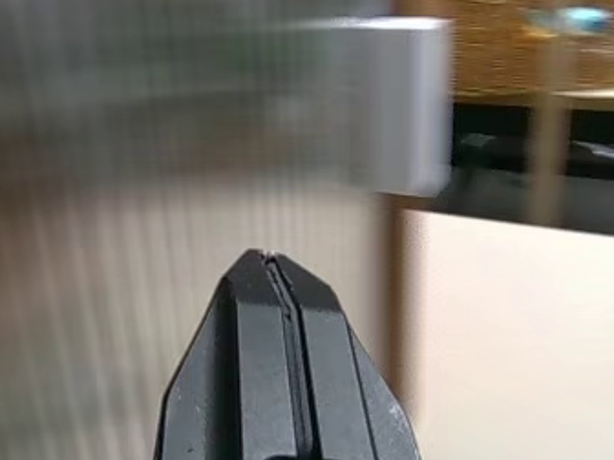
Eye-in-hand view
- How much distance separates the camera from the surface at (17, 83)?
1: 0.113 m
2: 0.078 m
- 1
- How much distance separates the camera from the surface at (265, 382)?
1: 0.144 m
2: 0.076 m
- 2
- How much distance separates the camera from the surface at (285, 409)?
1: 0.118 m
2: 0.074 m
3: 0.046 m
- 2
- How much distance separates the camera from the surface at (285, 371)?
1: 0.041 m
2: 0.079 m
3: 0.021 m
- 2
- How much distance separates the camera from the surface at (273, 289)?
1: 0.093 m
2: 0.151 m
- 1
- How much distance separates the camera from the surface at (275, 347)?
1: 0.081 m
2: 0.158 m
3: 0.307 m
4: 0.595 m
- 1
